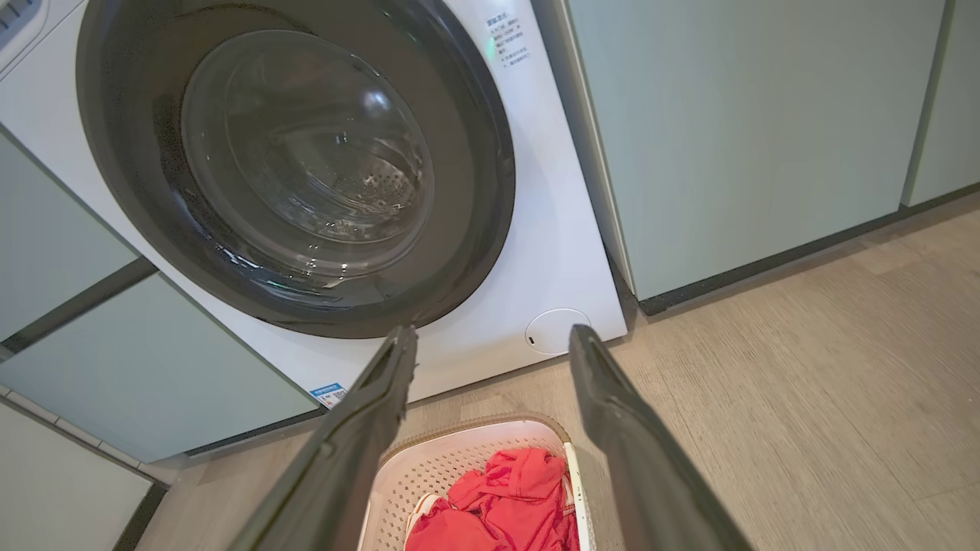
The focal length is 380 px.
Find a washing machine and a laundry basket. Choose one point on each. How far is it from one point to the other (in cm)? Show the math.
Washing machine: pixel (315, 144), depth: about 47.8 cm
Laundry basket: pixel (426, 461), depth: about 54.5 cm
Difference in the image plane: about 45.7 cm
Depth difference = 54.5 - 47.8 = 6.7 cm
Straight-line distance = sqrt(difference in the image plane^2 + depth difference^2) = sqrt(45.7^2 + 6.7^2) = 46.2 cm
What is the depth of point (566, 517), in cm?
46.7
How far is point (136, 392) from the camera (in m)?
0.731
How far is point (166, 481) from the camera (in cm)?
94.7
